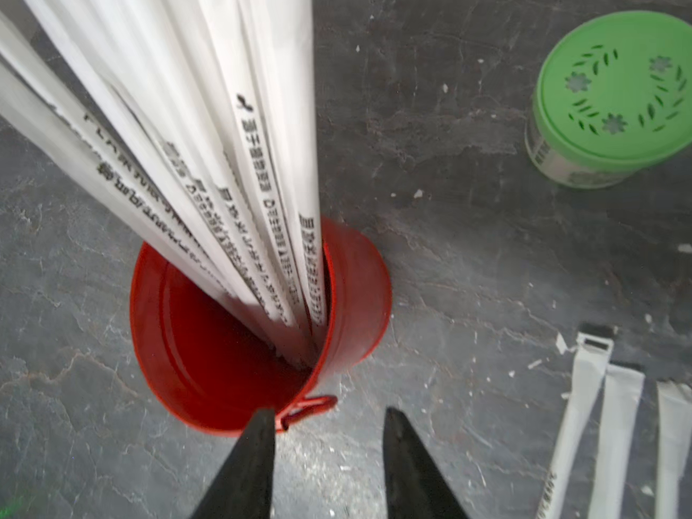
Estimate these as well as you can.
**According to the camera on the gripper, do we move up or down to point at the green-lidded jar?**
up

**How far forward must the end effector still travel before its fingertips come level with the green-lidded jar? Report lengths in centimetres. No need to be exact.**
10 centimetres

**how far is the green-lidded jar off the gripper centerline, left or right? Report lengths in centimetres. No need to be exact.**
right by 13 centimetres

